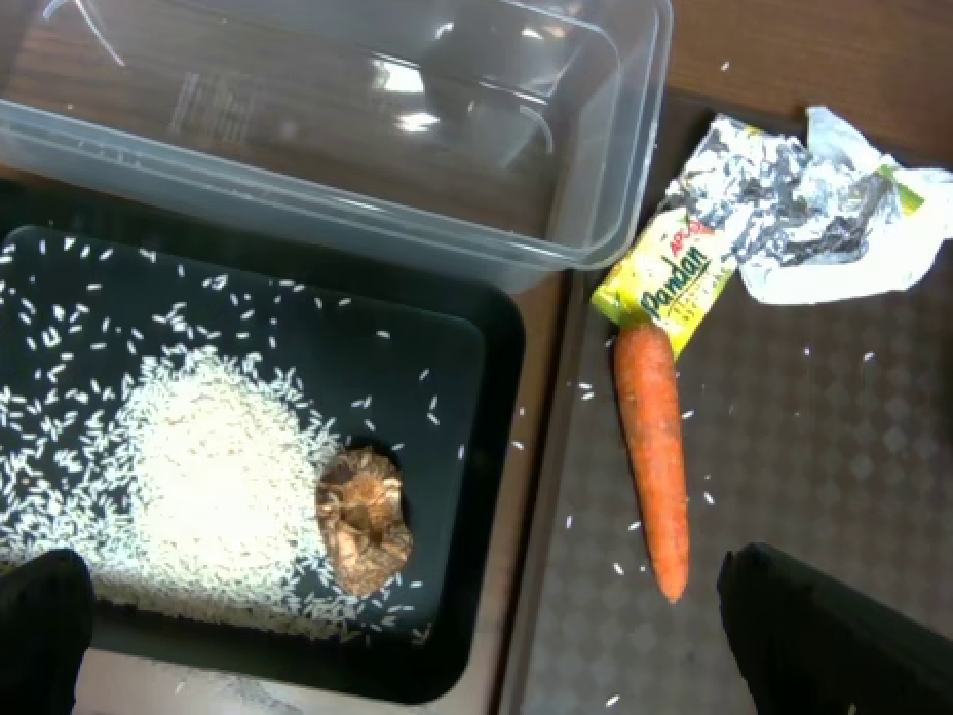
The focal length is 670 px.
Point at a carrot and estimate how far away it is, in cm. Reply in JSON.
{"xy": [643, 356], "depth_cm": 32.1}
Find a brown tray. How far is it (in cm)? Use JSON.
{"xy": [830, 389], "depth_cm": 35.6}
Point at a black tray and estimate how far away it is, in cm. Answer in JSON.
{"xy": [452, 321], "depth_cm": 34.3}
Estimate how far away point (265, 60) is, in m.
0.355
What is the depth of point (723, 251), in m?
0.343
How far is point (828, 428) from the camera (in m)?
0.353
